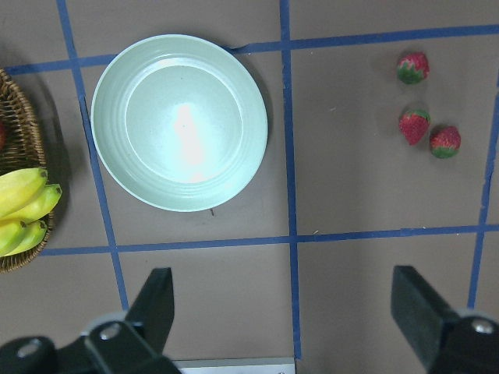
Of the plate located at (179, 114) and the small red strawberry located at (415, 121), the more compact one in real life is the small red strawberry.
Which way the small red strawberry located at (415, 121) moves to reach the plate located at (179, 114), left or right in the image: left.
